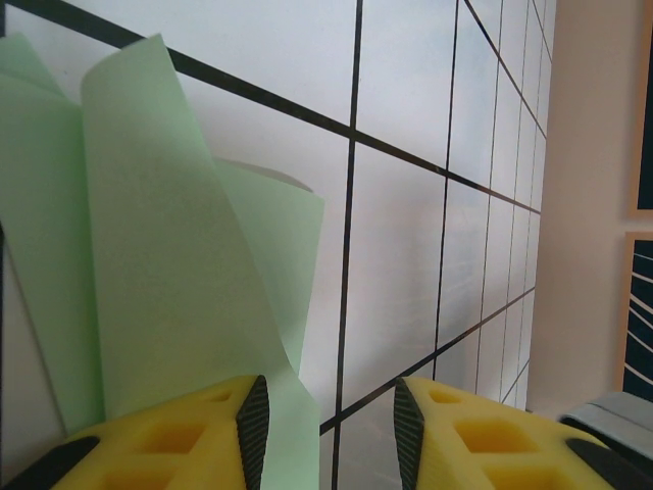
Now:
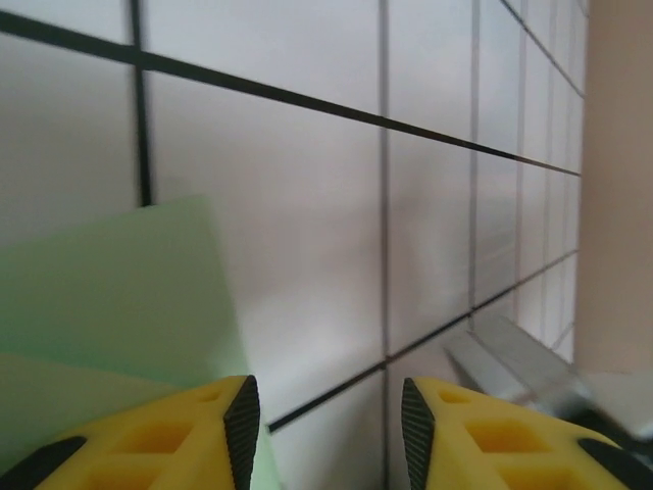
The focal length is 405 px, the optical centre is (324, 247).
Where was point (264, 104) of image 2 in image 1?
[202, 90]
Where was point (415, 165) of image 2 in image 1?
[385, 188]
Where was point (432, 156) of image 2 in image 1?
[403, 180]
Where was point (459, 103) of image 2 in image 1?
[434, 126]
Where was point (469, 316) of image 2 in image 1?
[434, 359]
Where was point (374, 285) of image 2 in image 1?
[331, 324]
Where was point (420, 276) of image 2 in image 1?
[384, 313]
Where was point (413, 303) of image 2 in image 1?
[375, 345]
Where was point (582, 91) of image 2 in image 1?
[544, 132]
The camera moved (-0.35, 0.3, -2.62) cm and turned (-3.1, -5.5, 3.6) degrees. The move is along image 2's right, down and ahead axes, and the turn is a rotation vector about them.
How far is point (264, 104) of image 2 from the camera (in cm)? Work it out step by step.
Same point in image 1: (202, 90)
Lens distortion: small
Corrected for the turn = (202, 90) rotated by (3.1, 5.5, -3.6) degrees = (231, 75)
Disparity in x = 231 − 264 = -33 px
Pixels from centre = 231 − 324 = -93 px
Depth = (focal length × move right − pixels from centre × move ahead) / disparity = (405 × (-0.35) − (-93) × (-2.62)) / (-33) = (-141.75 − 243.66) / (-33) = -385.41 / (-33) = 11.7 cm
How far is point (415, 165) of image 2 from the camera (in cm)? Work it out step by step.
Same point in image 1: (385, 188)
Lens distortion: small
Corrected for the turn = (385, 188) rotated by (3.1, 5.5, -3.6) degrees = (422, 159)
Disparity in x = 422 − 415 = 7 px, too small to triangulate
Depth ≈ 18.5 cm
